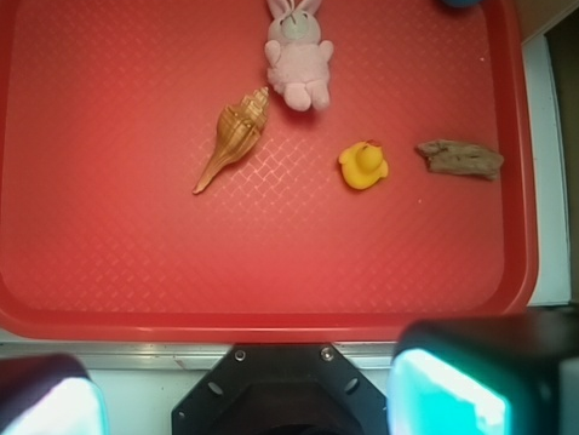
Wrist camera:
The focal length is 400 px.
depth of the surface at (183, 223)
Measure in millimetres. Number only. 281
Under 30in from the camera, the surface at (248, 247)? yep
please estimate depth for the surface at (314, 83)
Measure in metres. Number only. 0.272
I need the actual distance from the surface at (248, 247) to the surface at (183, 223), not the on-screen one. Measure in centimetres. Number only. 5.0
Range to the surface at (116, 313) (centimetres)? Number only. 26.8
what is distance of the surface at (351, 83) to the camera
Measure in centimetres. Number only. 30.6
